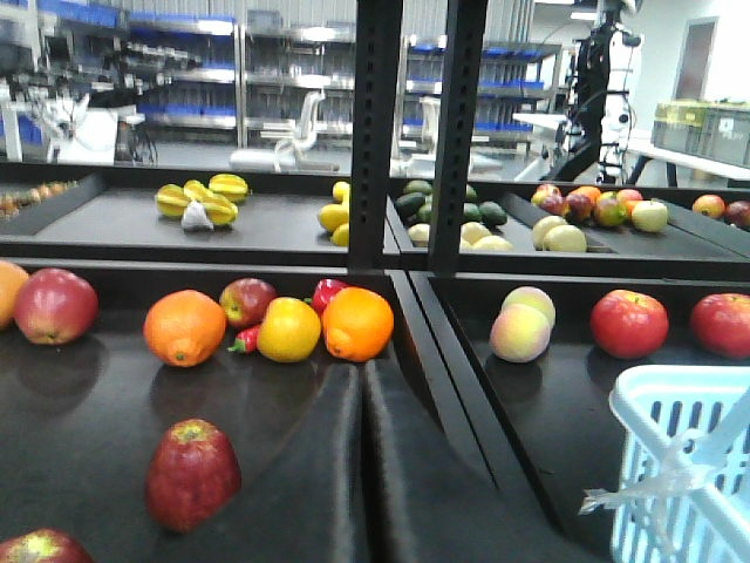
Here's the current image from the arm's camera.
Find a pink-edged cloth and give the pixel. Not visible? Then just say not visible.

not visible

